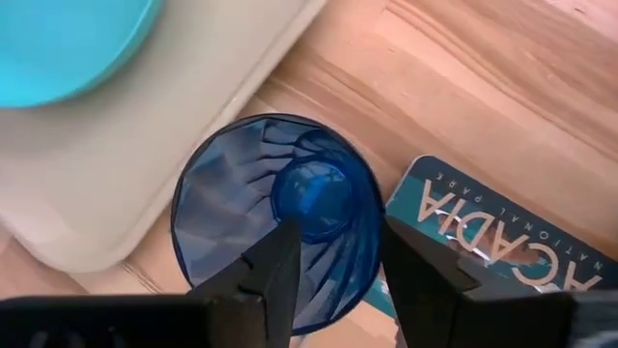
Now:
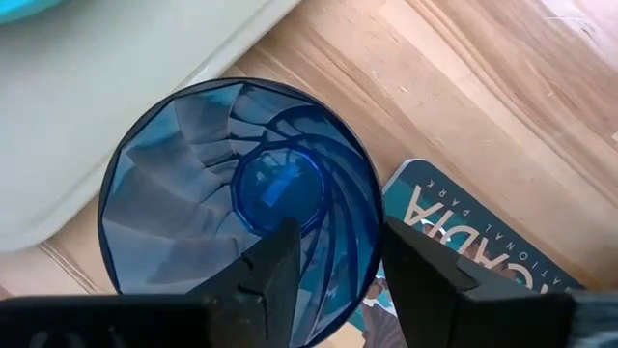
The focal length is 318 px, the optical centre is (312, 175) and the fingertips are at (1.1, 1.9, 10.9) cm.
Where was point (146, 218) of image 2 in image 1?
[206, 228]
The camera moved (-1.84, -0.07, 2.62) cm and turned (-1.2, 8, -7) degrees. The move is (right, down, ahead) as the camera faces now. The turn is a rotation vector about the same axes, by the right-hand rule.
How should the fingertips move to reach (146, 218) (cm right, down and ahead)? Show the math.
In image 1: (206, 228)
Lens distortion: small, but the point shifts too little to triangulate reliably
Depth ≈ 11.2 cm
Right of the camera = (x - centre x) × depth / focal length = (146 - 312) × 11.2 / 318 = -5.8 cm
Down from the camera = (y - centre y) × depth / focal length = (218 - 175) × 11.2 / 318 = 1.5 cm
Offset = (right, down, depth) - fingertips = (-5.8, 1.5, 11.2) - (1.1, 1.9, 10.9) = (-6.9, -0.4, 0.3) cm
Between the fingers? no
